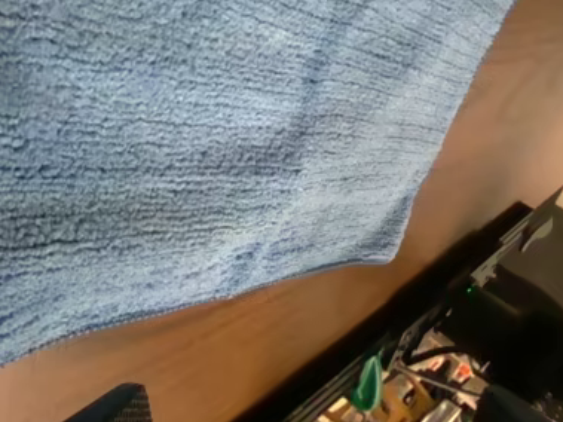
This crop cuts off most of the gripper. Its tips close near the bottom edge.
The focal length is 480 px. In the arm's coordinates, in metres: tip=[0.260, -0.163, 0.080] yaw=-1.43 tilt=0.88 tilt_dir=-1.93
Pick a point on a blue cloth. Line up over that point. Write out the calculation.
Blue cloth: pixel (132, 143)
Where the gripper would land: (70, 189)
Offset right in the picture ≈ 0.023 m
Offset up in the picture ≈ 0.005 m
Picture right, in the arm's axes = (cos(yaw), sin(yaw)) = (cos(-1.43), sin(-1.43)) = (0.140, -0.990)
Picture up, in the arm's axes = (-sin(yaw), cos(yaw)) = (0.990, 0.140)
Move = offset right · picture right + offset up · picture up = 0.023 · (0.140, -0.990) + 0.005 · (0.990, 0.140) = (0.008, -0.022) m
Target = tip + move = (0.260, -0.163) + (0.008, -0.022) = (0.268, -0.185) m
Length of the move = √(0.008² + (-0.022)²) = 0.023 m
Lined up to begin with (within 0.02 m)? 0.023 ≥ 0.02, so no
